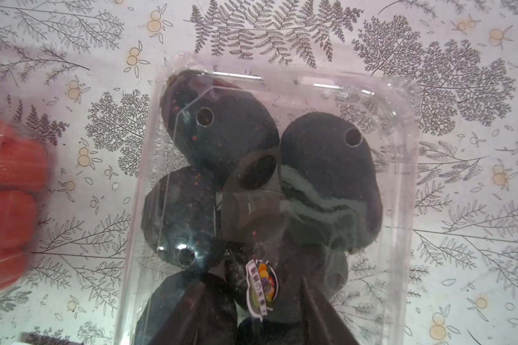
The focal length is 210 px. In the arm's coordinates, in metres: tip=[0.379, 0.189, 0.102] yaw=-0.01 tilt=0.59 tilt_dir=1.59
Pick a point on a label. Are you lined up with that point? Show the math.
Label: pixel (261, 291)
Going straight down, the gripper lands at: (252, 291)
Error right in the picture ~ 0.004 m
Error up in the picture ~ 0.000 m
Picture right, in the arm's axes = (cos(yaw), sin(yaw)) = (cos(-0.01), sin(-0.01)) = (1.000, -0.010)
Picture up, in the arm's axes = (-sin(yaw), cos(yaw)) = (0.010, 1.000)
Move = error right * picture right + error up * picture up = 0.004 * (1.000, -0.010) + 0.000 * (0.010, 1.000) = (0.004, 0.000) m
Goal = tip + move = (0.379, 0.189) + (0.004, 0.000) = (0.383, 0.189) m
Distance to move = sqrt(0.004**2 + 0.000**2) = 0.004 m
Lined up (within 0.02 m)? 0.004 < 0.02, so yes
